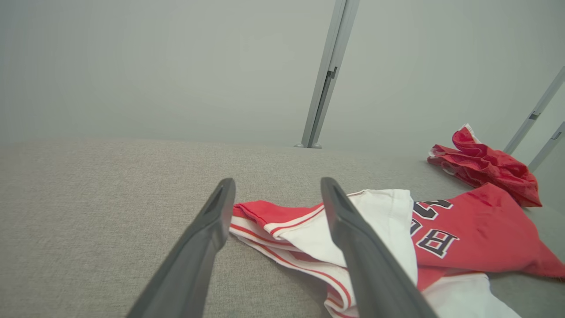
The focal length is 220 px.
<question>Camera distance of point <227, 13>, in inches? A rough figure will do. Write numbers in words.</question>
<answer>Twenty-one inches.</answer>
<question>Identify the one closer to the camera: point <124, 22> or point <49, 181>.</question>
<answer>Point <49, 181>.</answer>
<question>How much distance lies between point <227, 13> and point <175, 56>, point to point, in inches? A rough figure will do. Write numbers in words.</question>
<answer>Seven inches.</answer>
